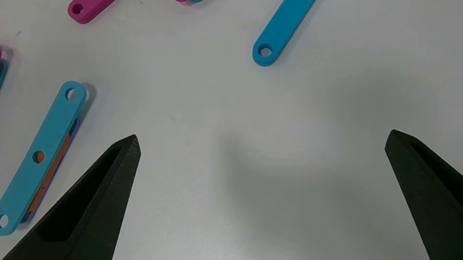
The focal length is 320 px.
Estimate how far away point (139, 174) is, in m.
0.226
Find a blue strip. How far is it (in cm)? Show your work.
Location: (276, 35)
Edge pixels: (278, 8), (301, 23)
Size in the image = sqrt((301 - 278)^2 + (23 - 8)^2) = 27 px
Real size: about 1.9 cm
Distance = focal length * real size / size in the image = 320 * 1.9 / 27 = 22.5 cm
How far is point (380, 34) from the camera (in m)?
0.220
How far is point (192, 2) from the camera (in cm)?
24.2
